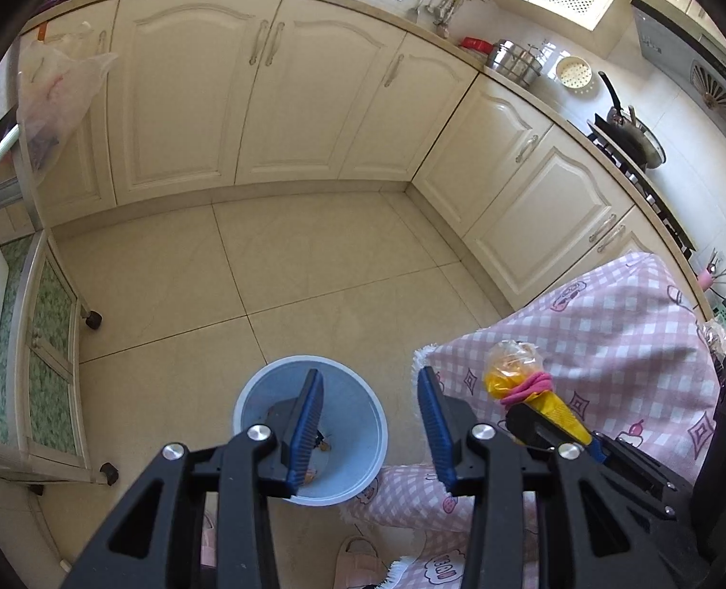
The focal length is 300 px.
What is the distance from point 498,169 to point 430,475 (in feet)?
3.657

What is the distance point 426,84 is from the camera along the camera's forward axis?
91.1 centimetres

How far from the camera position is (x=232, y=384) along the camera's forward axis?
2.125 ft

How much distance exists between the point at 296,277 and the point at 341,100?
621mm

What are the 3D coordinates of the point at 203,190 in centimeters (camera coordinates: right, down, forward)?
(-55.4, -36.5, 87.2)

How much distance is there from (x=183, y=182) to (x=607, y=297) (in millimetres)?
1077

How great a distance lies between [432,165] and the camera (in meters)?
1.285

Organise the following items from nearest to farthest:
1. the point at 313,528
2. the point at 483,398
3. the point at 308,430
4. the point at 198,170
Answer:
the point at 308,430
the point at 483,398
the point at 313,528
the point at 198,170

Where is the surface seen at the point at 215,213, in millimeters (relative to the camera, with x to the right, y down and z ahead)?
(-521, -287, 924)

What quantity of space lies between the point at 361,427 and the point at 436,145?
124.6cm

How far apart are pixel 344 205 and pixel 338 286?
439 mm

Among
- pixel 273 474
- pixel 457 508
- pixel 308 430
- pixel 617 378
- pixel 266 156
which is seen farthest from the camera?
pixel 266 156

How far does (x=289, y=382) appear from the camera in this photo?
499 mm

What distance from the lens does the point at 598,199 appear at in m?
0.729

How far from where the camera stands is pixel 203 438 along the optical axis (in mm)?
543

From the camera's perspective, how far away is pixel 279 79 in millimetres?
670

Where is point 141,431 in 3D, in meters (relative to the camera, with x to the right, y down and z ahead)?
(-0.515, 0.312, 0.483)

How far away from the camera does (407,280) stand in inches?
43.07

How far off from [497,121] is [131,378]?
4.905ft

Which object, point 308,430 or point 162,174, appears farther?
point 162,174

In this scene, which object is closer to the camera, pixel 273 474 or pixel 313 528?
pixel 273 474

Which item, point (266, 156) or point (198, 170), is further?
point (266, 156)

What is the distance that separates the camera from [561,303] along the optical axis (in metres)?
0.267
